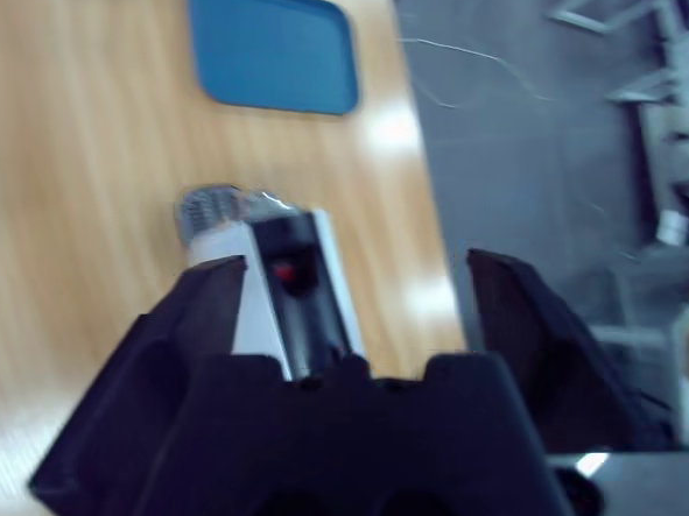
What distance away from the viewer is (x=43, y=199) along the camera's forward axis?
1.152 feet

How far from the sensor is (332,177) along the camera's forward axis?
0.517 m

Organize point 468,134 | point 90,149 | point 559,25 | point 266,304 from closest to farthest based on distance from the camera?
point 266,304 → point 90,149 → point 468,134 → point 559,25

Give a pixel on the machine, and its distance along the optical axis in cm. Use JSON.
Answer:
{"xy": [286, 281], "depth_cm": 24.8}

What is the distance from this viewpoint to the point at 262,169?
0.467 meters

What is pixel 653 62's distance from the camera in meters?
3.062

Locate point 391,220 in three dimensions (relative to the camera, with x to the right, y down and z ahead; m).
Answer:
(0.076, -0.060, 0.565)

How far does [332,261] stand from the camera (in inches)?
10.47

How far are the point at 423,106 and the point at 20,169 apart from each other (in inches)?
63.91

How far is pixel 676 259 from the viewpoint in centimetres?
274.8

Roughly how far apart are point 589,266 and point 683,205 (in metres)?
1.421

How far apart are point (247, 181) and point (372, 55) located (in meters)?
0.307

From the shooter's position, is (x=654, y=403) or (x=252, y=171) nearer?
(x=252, y=171)

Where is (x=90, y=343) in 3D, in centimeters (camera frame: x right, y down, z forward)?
(-26.2, 8.8, 35.8)

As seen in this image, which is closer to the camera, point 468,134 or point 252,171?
point 252,171

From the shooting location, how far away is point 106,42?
39.3 centimetres

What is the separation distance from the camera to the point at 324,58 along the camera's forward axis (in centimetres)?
52.8

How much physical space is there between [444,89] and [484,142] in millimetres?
354
